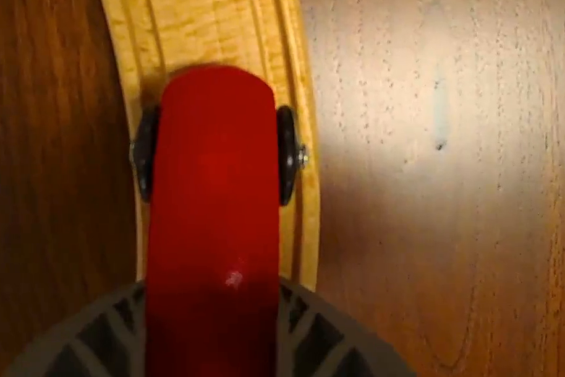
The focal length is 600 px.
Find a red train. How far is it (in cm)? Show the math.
Location: (211, 189)
Edges: (144, 283), (279, 278)
Size in the image = √((279 − 144)² + (283 − 278)²) = 135 px
Actual size ≈ 2.4 cm
Depth = focal length × actual size ÷ size in the image = 600 × 2.4 ÷ 135 = 10.7 cm
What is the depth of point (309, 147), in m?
0.129
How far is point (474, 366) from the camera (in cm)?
14.6
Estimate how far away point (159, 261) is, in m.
0.106
